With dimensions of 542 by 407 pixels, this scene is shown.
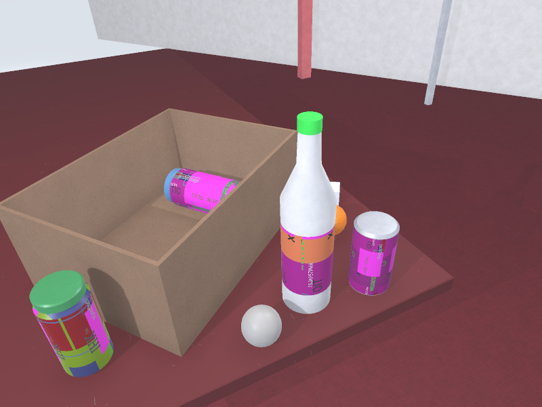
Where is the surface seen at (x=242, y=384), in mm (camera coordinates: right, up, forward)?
(-39, -242, 546)

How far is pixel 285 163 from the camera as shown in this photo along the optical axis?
29.25 inches

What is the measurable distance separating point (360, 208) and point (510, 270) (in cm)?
114.0

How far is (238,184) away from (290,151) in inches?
7.18

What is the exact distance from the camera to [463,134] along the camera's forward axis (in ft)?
8.708

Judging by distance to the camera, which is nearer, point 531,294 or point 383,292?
point 383,292

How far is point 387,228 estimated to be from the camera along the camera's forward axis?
1.922 feet

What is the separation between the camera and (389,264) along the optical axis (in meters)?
0.610

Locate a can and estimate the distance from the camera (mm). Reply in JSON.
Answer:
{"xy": [372, 252], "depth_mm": 590}

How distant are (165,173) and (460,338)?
3.683ft

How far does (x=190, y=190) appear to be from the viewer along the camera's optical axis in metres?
0.797

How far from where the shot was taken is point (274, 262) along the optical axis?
0.715m

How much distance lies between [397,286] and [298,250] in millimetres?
210

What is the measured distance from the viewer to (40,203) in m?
0.643

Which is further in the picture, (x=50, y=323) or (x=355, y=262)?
(x=355, y=262)

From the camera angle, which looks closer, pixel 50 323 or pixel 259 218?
pixel 50 323

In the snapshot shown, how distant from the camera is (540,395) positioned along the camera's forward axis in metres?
1.205

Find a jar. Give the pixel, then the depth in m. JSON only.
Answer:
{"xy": [72, 322], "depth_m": 0.485}

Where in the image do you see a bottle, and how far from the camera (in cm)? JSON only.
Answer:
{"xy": [307, 223], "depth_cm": 52.1}

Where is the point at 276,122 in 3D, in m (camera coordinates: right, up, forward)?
(0.036, 0.580, 2.920)
